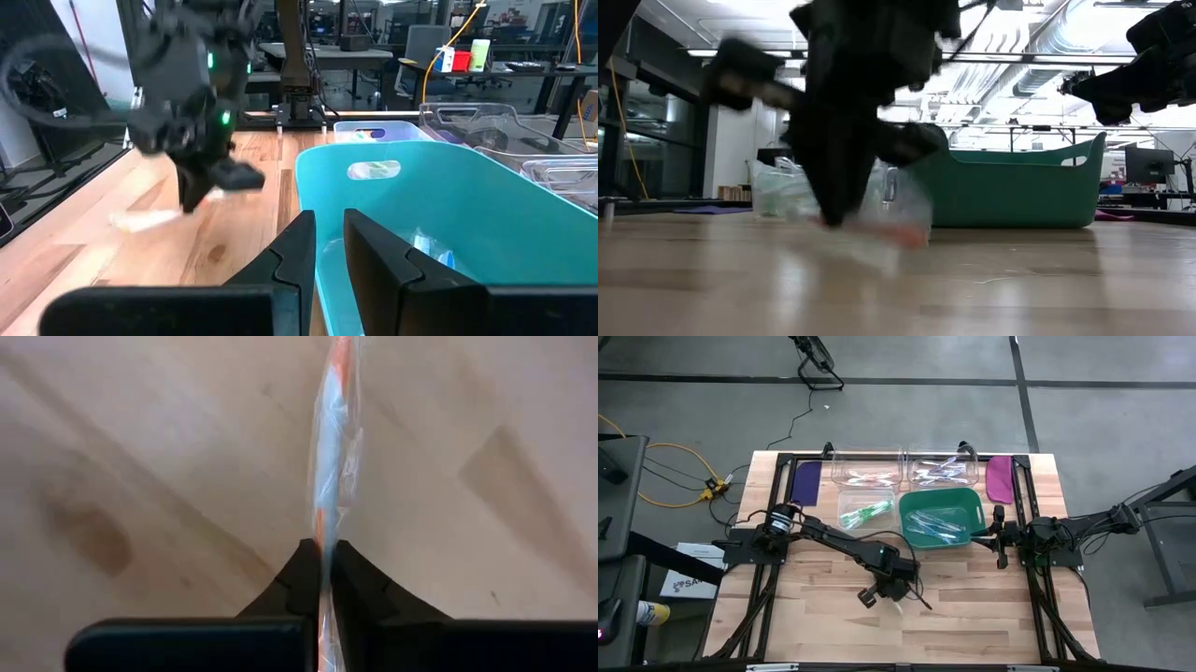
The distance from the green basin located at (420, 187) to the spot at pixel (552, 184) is 5.4 in.
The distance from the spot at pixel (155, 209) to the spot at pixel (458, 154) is 15.3 in.
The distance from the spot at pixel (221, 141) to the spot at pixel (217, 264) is 5.2 in.
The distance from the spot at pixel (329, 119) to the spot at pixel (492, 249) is 21.5 in.
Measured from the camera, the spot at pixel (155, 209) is 16.4 in away.
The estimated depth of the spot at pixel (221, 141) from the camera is 13.2 in.
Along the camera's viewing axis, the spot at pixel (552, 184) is 12.8 in out.
